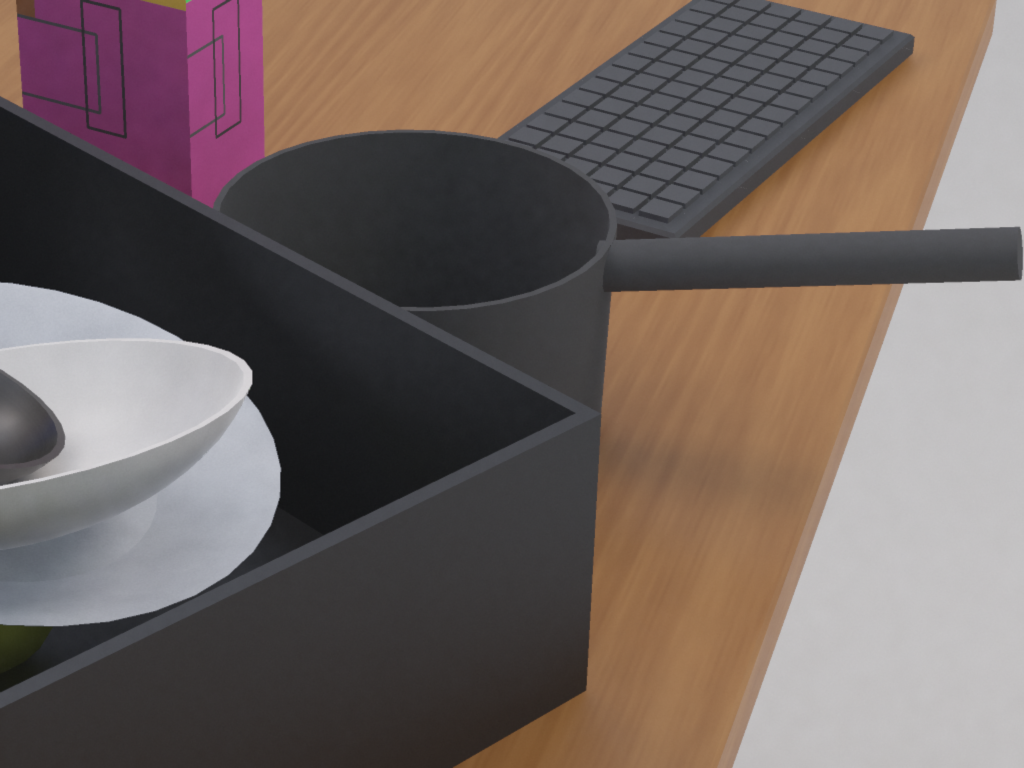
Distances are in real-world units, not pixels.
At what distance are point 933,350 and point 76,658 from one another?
230.9 centimetres

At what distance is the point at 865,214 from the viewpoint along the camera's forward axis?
4.500 feet

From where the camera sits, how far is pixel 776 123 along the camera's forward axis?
1.43 m

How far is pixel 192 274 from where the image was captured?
1.10 metres

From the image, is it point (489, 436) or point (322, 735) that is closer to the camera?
point (322, 735)

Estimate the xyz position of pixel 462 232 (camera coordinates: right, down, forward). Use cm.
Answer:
(-2.2, -6.9, 123.6)

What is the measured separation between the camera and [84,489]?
0.87 meters

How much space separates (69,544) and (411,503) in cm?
14.9

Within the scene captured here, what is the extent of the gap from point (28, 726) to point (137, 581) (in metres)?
0.15

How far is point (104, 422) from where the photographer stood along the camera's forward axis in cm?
100.5

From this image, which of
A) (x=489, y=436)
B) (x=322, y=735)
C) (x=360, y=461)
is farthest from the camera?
(x=360, y=461)

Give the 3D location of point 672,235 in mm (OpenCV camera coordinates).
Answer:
(77, -72, 1316)

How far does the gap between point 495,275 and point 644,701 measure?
28.8cm

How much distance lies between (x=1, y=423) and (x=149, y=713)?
0.20 metres

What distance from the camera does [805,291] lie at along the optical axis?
1.30 metres

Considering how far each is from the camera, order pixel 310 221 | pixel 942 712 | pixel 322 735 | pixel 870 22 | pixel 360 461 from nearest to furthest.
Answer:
pixel 322 735, pixel 360 461, pixel 310 221, pixel 870 22, pixel 942 712

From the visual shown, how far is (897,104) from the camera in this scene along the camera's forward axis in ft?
4.89

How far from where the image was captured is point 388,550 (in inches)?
35.47

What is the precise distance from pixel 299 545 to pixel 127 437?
12.0 cm

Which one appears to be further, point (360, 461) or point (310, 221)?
point (310, 221)

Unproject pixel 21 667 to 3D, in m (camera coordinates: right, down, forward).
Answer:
(-0.182, 0.105, 1.014)

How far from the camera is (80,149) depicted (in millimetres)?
1131
